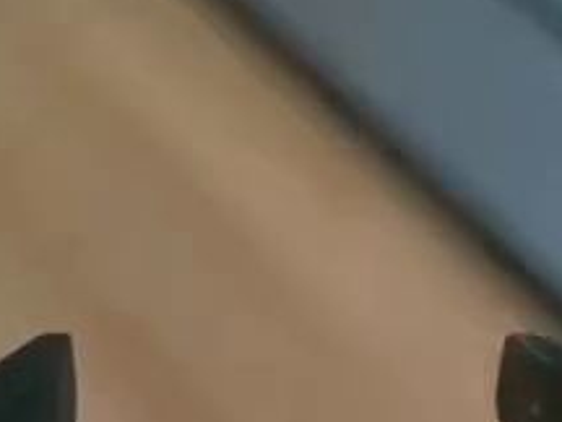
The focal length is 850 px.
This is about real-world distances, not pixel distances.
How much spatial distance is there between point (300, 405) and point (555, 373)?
0.393 metres

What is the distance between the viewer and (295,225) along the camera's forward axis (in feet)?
1.740

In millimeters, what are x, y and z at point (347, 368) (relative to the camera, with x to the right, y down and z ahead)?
(37, 92, 495)

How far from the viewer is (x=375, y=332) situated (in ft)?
1.674

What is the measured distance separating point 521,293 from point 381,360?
10.9cm

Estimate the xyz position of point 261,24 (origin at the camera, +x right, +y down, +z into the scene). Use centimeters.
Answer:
(-1.5, -12.9, 59.6)

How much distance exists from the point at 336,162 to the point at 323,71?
0.075 meters

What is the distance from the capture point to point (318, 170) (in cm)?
55.3

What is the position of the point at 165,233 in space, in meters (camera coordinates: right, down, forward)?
(-0.070, 0.014, 0.504)

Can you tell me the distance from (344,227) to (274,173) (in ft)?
0.184

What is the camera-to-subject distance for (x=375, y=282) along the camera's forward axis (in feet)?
1.727

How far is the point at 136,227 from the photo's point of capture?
501 millimetres

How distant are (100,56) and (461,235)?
10.31 inches

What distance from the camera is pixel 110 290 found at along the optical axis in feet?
1.570

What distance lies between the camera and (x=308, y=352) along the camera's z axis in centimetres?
49.3

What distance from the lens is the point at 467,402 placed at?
0.505 metres

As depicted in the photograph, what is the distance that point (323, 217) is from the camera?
0.537 meters

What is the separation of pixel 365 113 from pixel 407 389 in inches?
7.50
